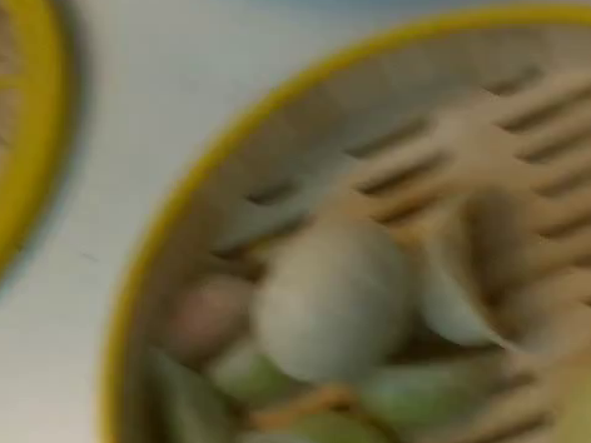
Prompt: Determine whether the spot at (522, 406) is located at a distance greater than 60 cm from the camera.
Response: No.

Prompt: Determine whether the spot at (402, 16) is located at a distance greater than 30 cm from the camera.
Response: Yes.

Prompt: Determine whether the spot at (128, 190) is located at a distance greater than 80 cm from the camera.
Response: No.

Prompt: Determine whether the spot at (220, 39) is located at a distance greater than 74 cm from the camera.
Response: No.

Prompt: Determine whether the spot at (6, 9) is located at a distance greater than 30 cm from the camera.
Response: Yes.

